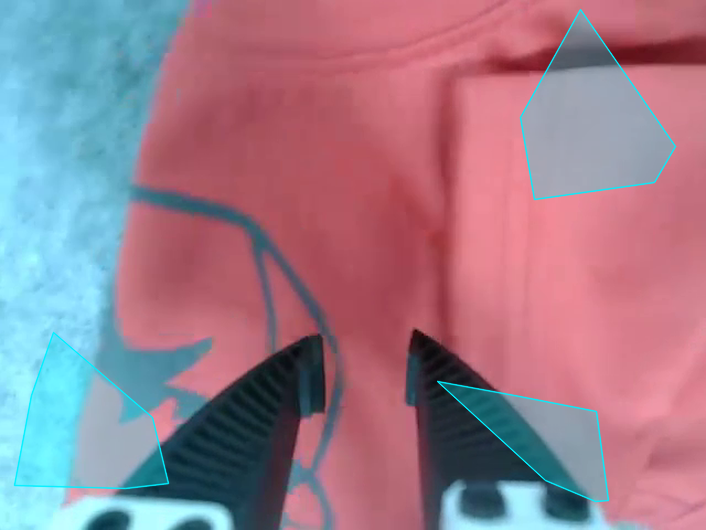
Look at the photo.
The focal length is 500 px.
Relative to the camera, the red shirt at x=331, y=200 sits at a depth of 0.125 metres.
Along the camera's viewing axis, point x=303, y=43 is 0.114 metres out.
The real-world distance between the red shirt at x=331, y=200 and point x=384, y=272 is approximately 0.023 metres.
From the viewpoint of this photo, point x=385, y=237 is 0.126 metres away.
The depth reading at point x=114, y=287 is 0.130 metres.
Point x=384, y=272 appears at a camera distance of 0.129 metres.
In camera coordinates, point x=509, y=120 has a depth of 0.113 metres.
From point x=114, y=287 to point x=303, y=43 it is 0.077 metres.
